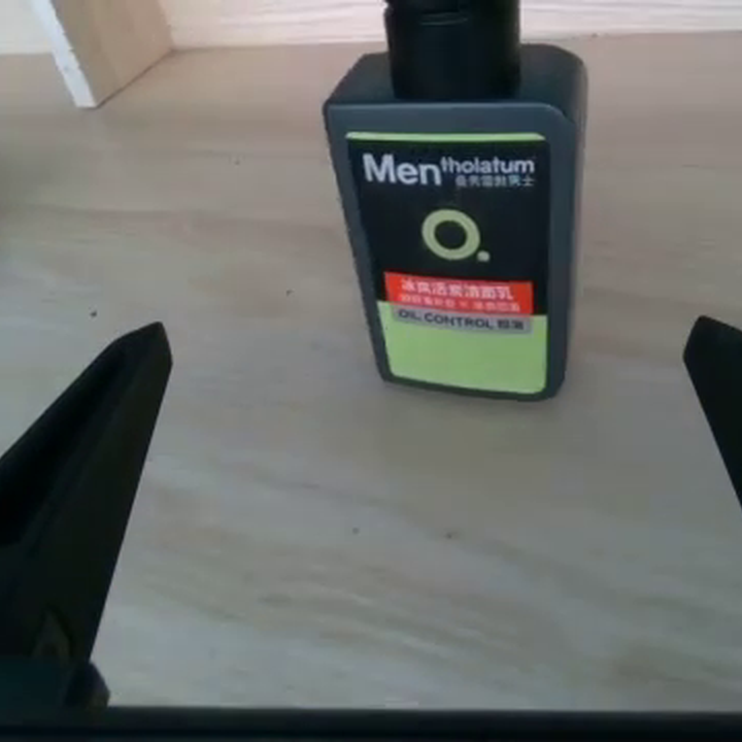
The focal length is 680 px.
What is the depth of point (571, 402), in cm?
21.8
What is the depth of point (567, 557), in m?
0.179
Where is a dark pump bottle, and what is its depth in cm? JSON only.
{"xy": [456, 112], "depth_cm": 15.8}
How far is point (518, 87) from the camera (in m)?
0.159
